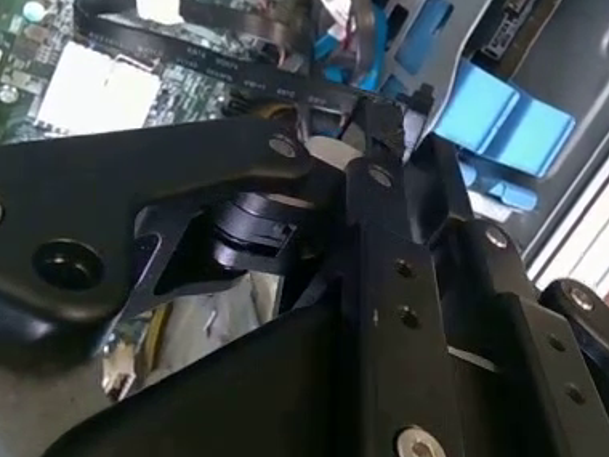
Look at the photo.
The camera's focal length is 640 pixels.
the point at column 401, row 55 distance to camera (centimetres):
23.7
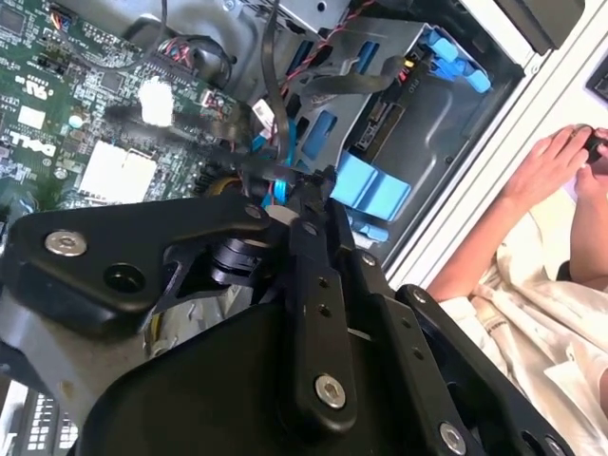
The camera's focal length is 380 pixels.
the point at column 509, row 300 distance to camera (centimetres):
76.5
